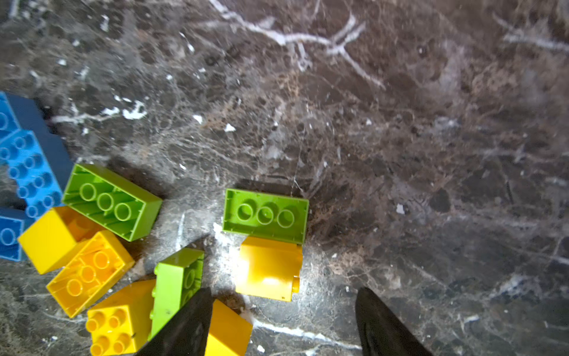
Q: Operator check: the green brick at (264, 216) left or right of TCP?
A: It's left for the green brick at (264, 216).
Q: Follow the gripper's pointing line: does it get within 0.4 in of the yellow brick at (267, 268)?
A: No.
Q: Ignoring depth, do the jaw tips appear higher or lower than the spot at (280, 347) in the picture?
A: In the picture, the jaw tips appear higher than the spot at (280, 347).
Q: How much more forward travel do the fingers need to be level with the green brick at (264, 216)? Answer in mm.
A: 67 mm ahead.
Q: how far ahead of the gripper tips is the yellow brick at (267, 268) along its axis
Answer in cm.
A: I'd say 3.4 cm.
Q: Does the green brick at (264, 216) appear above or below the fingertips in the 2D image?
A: The green brick at (264, 216) appears above the fingertips in the 2D image.
